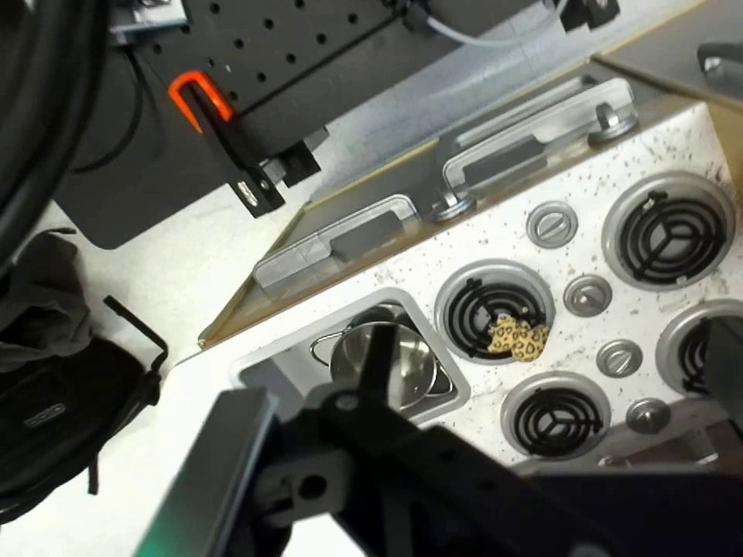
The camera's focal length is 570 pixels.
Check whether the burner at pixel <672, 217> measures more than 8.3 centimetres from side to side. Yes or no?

Yes.

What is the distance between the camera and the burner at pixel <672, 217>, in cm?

I'd say 57.1 centimetres.

